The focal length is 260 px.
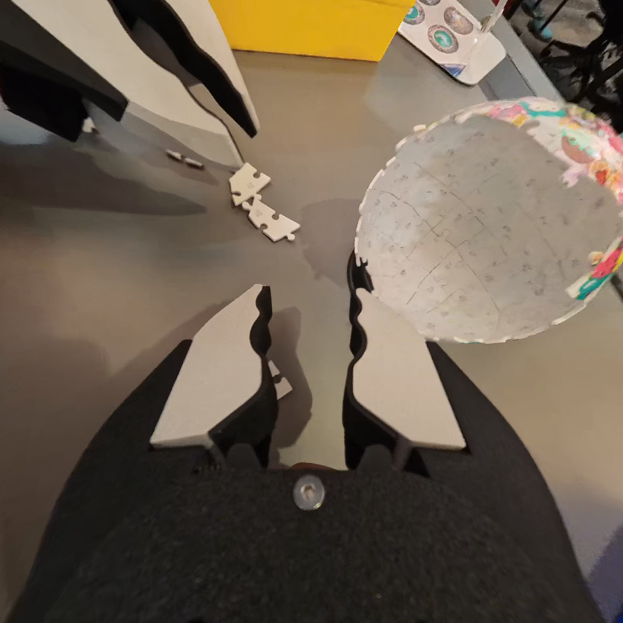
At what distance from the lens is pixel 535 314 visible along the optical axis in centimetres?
15.6

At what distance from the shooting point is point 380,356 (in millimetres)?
85

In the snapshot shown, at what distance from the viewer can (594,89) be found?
1.067 m

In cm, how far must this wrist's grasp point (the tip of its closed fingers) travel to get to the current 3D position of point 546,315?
13.3

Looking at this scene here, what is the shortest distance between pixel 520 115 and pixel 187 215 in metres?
0.189

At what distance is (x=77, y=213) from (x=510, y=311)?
0.937 feet

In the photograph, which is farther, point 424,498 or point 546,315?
point 546,315

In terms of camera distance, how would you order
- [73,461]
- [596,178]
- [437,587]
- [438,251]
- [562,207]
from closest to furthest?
[437,587] < [596,178] < [73,461] < [562,207] < [438,251]

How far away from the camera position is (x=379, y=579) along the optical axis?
40 millimetres

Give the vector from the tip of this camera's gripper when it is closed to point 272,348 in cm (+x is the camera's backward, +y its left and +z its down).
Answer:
(-3.2, 2.6, 3.6)

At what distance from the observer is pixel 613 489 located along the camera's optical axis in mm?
216

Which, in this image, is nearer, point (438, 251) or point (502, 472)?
point (502, 472)

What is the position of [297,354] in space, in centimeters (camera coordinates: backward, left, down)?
(-17.8, 1.0, 3.0)

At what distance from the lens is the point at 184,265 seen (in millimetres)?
174

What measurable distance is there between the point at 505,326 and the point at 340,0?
309 millimetres

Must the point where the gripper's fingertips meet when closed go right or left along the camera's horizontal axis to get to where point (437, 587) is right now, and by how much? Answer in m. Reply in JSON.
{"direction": "right", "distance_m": 0.019}

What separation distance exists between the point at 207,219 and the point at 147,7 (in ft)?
0.328

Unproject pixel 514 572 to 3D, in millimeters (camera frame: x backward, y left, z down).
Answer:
(-40, -31, 40)

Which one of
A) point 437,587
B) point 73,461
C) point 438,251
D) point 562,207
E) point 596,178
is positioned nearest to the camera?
point 437,587

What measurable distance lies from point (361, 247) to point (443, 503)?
160 millimetres

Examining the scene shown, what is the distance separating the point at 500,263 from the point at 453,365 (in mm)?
156

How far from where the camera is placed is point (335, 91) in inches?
10.59

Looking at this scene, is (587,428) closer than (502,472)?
No

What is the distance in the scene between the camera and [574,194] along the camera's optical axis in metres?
0.147

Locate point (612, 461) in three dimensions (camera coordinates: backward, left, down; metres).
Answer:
(-0.225, -0.260, 0.129)

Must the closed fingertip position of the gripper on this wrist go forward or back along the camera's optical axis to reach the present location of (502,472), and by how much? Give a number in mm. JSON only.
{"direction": "back", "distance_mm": 87}

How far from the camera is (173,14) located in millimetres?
108
